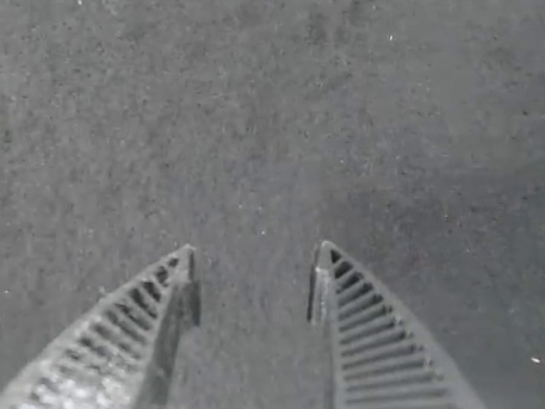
camera range to the spot at (70, 184) (centimetres): 19.7
3D dist the spot at (421, 22) to the spot at (429, 243) (centimetres): 8.0
distance the spot at (70, 184) to the spot at (60, 61) (centimetres): 5.1
depth reading for the spot at (429, 243) (centimetres): 18.0
viewer distance to the spot at (60, 61) (centimetres): 20.8
true distance the spot at (122, 246) to the spot at (404, 321) (centimetres): 11.6
